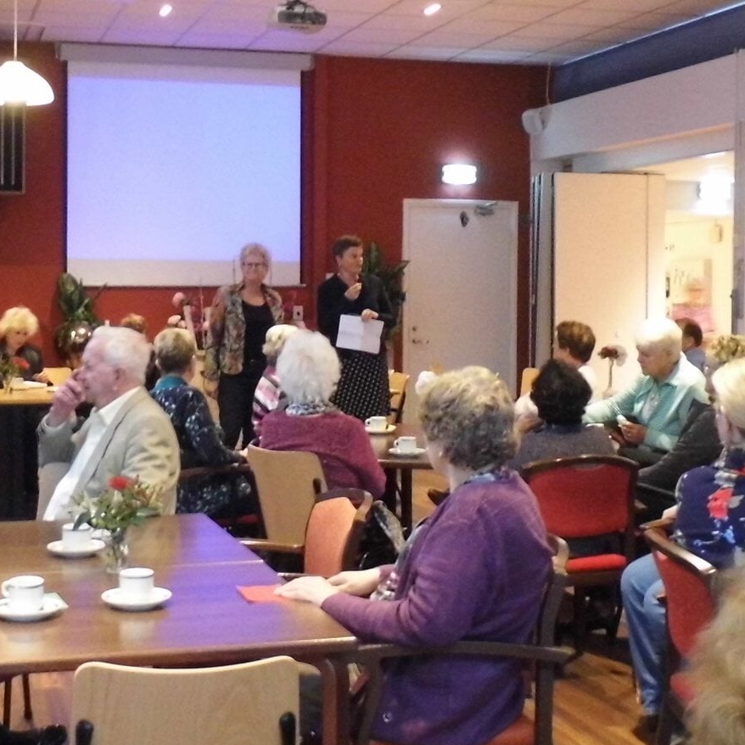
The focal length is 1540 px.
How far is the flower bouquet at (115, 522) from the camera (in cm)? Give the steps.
Endpoints: (95, 530), (151, 487)
Actual size ~ 17.5 cm
Size in pixels = sqrt((151 - 95)**2 + (530 - 487)**2) = 71 px
Distance from the camera = focal length * actual size / size in pixels = 1540 * 17.5 / 71 = 379.6 cm
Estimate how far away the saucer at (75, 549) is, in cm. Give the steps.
Endpoints: (46, 550), (105, 547)
Actual size ~ 15.6 cm
Size in pixels = sqrt((105 - 46)**2 + (550 - 547)**2) = 59 px
Distance from the camera = focal length * actual size / size in pixels = 1540 * 15.6 / 59 = 407.2 cm
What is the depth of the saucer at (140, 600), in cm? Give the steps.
Endpoints: (100, 599), (172, 597)
Actual size ~ 15.6 cm
Size in pixels = sqrt((172 - 100)**2 + (599 - 597)**2) = 72 px
Distance from the camera = focal length * actual size / size in pixels = 1540 * 15.6 / 72 = 333.7 cm
